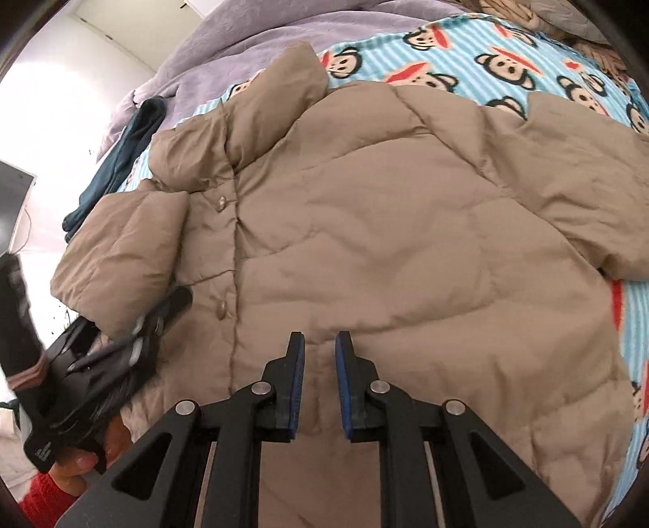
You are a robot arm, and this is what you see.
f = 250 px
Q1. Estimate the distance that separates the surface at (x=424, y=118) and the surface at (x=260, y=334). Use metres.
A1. around 0.139 m

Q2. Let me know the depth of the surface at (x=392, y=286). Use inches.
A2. around 3.7 in

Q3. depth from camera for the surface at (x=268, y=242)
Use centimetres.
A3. around 12.9 cm

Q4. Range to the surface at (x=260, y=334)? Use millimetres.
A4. around 114 mm

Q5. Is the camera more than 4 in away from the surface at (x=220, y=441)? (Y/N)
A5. N

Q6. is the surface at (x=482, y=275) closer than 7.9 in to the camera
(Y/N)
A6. Y

